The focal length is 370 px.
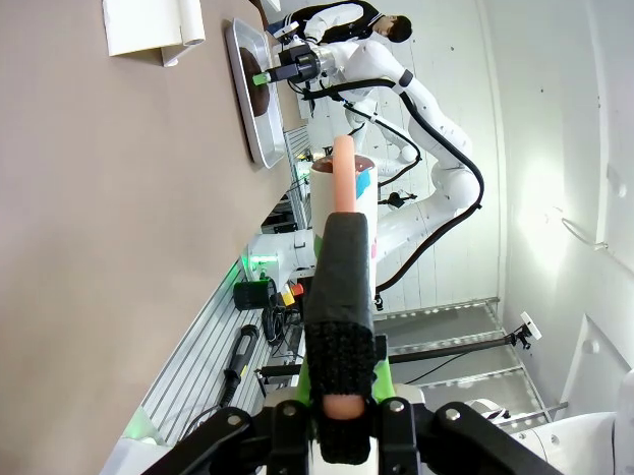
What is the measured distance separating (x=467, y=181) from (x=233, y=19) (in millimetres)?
659

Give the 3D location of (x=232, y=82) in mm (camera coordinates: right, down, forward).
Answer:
(-176, -325, 716)

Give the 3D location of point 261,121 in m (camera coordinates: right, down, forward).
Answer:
(-0.141, -0.293, 0.894)

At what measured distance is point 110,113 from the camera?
32.1cm

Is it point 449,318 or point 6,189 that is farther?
point 449,318

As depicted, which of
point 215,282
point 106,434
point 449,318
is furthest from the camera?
point 449,318

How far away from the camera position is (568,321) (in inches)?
95.48

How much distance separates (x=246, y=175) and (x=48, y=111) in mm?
523

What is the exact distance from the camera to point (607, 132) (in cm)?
169.0

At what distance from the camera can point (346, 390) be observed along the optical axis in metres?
0.097

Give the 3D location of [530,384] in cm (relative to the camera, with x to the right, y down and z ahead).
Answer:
(197.0, 134.6, 281.4)

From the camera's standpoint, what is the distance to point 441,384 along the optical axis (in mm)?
3166

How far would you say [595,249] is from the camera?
1.985m

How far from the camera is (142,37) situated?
330mm

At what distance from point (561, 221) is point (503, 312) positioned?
1.825 m

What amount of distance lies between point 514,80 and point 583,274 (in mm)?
1807

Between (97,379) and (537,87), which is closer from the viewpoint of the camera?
(97,379)

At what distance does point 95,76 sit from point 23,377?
10.99 inches

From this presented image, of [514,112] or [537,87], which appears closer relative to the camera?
[537,87]

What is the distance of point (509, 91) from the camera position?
299.3cm

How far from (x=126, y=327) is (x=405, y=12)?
3.871 metres

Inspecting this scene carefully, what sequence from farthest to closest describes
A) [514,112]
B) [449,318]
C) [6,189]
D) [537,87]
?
[449,318] → [514,112] → [537,87] → [6,189]

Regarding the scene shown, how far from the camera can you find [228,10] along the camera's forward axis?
731 mm
